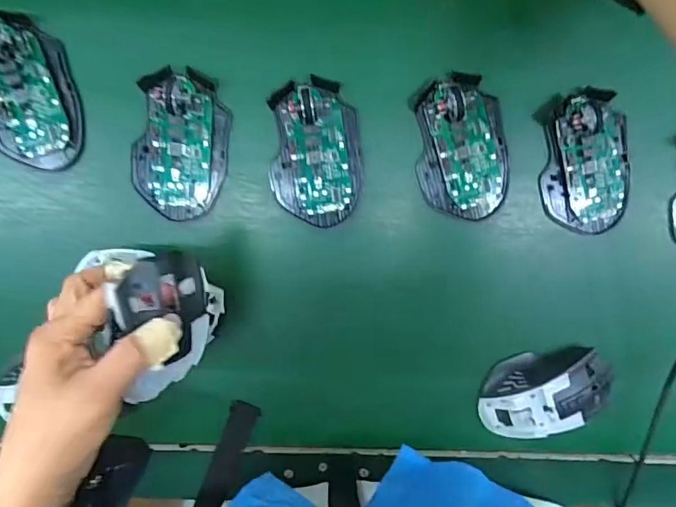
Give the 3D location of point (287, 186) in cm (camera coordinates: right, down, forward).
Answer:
(-4.1, -5.5, 39.5)

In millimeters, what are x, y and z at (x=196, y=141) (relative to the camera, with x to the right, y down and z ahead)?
(-112, -89, 383)

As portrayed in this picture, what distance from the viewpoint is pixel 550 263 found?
453 millimetres

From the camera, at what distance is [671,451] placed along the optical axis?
404 millimetres

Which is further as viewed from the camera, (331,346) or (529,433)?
(331,346)

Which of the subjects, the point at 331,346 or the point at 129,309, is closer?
the point at 129,309

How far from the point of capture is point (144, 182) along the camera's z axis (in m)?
0.388

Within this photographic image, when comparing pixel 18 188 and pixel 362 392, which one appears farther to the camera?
pixel 362 392

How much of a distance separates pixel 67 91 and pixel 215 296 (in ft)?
0.646

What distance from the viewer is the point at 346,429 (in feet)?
1.504

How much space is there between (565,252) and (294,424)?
11.70 inches

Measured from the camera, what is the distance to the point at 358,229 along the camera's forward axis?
47.8 cm

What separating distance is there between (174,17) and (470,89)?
26.3cm

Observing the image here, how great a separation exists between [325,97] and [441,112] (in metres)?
0.093

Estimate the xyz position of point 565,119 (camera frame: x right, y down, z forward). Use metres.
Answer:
(0.182, -0.107, 0.386)

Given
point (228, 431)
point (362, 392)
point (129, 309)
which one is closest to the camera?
point (129, 309)

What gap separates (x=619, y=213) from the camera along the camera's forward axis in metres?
0.410

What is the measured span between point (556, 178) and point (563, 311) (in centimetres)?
12.7

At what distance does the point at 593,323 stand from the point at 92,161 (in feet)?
1.492

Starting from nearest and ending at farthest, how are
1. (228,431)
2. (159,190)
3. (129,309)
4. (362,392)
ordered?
(129,309) → (159,190) → (228,431) → (362,392)

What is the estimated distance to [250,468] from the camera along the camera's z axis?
42.6 centimetres

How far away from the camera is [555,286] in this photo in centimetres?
45.2

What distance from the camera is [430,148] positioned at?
39.5 centimetres
